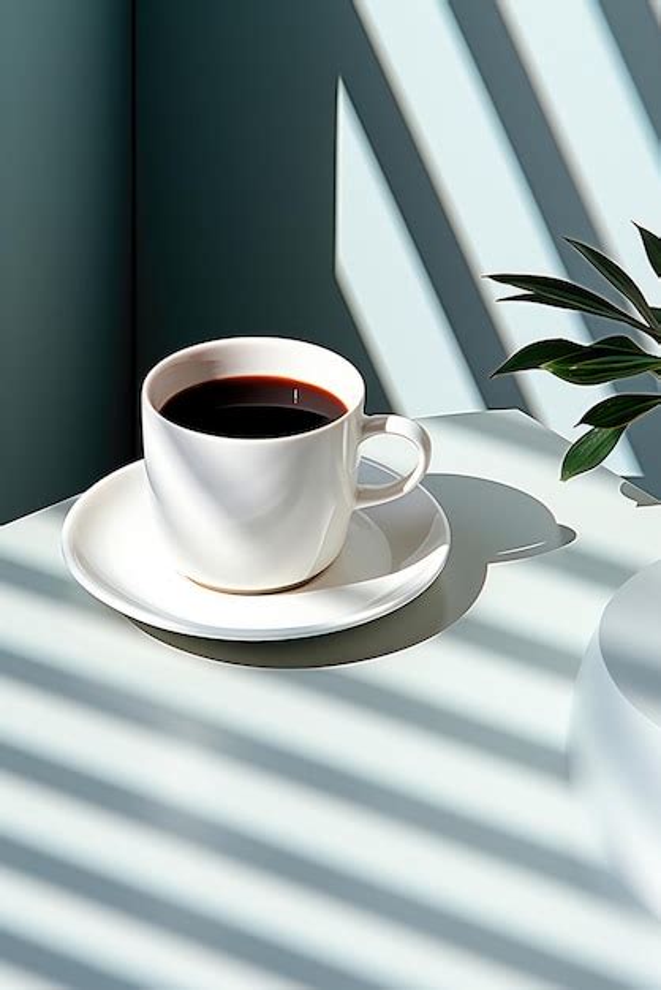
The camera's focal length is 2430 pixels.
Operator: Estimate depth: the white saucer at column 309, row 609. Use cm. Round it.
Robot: 94 centimetres
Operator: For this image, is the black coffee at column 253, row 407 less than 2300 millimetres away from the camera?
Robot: yep
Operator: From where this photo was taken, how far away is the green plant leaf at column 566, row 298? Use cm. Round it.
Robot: 87 centimetres
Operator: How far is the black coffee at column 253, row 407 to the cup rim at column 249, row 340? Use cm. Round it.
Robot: 3 centimetres
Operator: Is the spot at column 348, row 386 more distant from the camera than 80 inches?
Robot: nope
